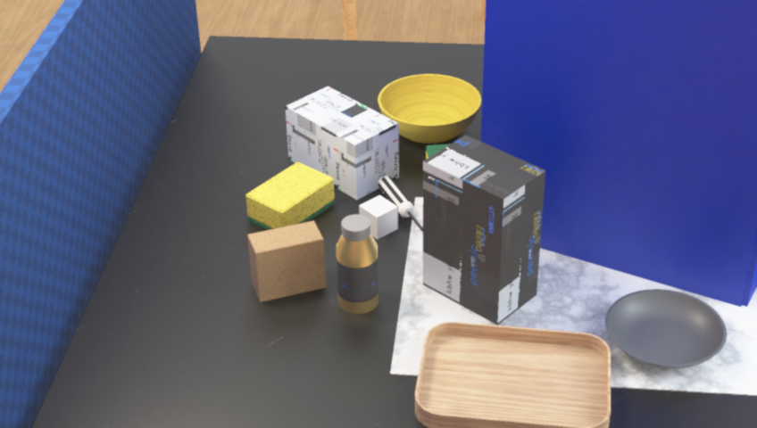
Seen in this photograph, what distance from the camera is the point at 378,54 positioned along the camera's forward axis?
71.43 inches

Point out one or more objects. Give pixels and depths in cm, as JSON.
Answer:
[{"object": "sponge", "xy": [290, 198], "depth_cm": 144.9}, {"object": "bowl", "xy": [429, 106], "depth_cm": 166.8}]

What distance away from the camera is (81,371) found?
1269 mm

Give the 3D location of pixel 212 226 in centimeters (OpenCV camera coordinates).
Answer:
(-19.5, 1.4, 147.2)

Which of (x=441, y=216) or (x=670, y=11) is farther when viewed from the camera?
(x=441, y=216)

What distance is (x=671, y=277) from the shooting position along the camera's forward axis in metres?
1.356

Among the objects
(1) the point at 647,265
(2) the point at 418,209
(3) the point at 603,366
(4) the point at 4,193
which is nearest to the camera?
(4) the point at 4,193

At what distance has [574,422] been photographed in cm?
119.2

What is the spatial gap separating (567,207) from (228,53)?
65.8 centimetres

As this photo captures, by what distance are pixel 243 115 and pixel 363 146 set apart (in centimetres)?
26.5

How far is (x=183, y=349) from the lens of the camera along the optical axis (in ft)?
4.242

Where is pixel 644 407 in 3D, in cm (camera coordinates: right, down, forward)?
(25.7, 18.7, 121.4)

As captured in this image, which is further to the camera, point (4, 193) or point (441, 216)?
point (441, 216)

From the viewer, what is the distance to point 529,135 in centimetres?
135.0

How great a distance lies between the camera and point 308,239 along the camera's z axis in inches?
52.52

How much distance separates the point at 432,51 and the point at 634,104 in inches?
23.44

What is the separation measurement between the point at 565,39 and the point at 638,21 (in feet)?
0.267

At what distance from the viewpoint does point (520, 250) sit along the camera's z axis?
4.225 feet
